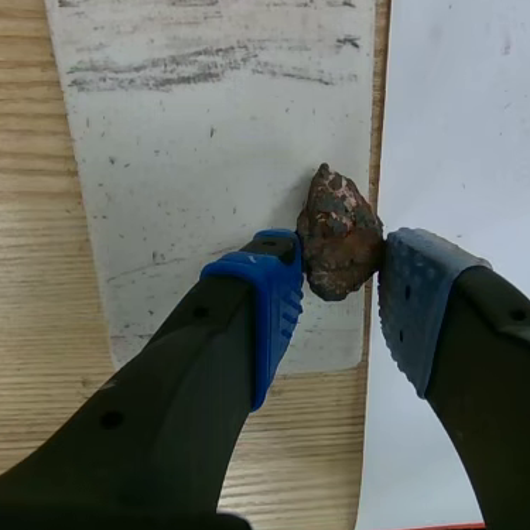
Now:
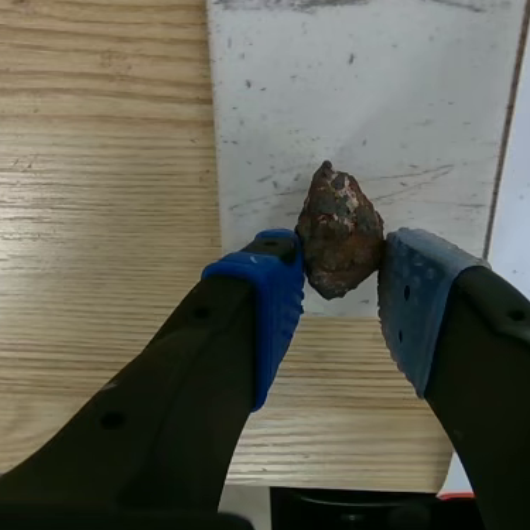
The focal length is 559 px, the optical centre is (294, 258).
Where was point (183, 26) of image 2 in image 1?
[46, 101]
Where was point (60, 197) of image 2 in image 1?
out of view
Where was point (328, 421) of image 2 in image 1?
[237, 473]
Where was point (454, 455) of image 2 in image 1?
[365, 496]
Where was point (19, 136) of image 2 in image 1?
out of view
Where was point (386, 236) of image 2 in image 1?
moved
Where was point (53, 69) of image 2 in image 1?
out of view
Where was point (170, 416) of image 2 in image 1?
on the gripper
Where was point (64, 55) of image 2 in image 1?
out of view
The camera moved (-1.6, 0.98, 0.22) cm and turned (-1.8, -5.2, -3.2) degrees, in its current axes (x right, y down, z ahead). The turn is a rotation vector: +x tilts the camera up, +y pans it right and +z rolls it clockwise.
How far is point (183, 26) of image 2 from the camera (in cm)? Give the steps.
Same point in image 1: (46, 101)
Lens distortion: small
Without the rotation = (46, 101) rotated by (1.8, 5.2, 3.2) degrees = (112, 76)
Disparity in x = 112 - 183 = -71 px
Pixels from centre = 112 - 294 = -182 px
Depth = (focal length * move right - pixels from centre * move ahead) / disparity = (559 * (-1.6) - (-182) * 0.22) / (-71) = (-894.4 - (-40.04)) / (-71) = -854.36 / (-71) = 12.0 cm
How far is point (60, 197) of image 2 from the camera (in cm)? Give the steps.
Same point in image 1: out of view, so can't triangulate
Estimated depth: about 13.7 cm
